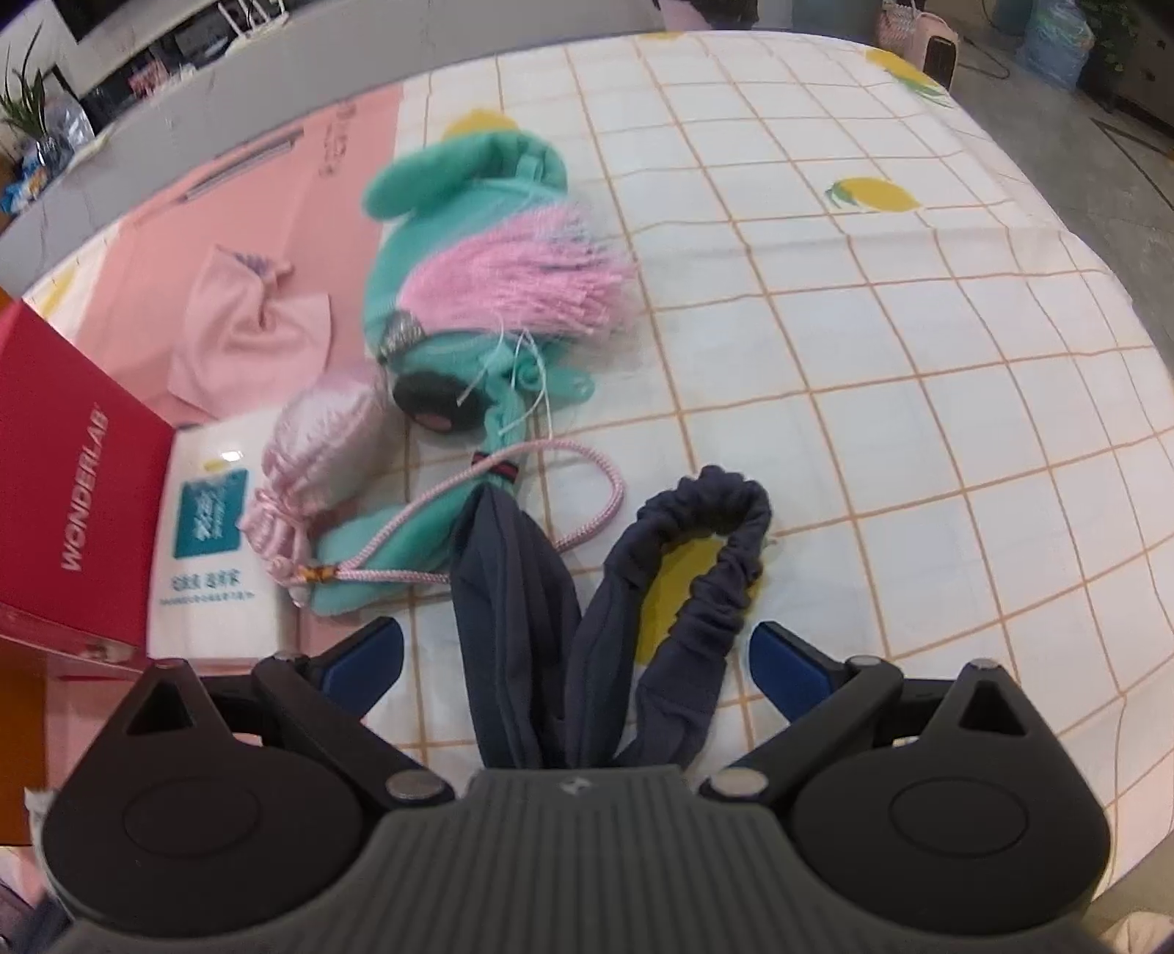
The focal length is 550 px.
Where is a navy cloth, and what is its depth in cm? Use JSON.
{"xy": [548, 671], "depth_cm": 14.1}
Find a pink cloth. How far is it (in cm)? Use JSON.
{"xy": [250, 346], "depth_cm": 21.8}
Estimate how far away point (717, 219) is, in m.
0.224
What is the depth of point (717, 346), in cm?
19.8
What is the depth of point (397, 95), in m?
0.304
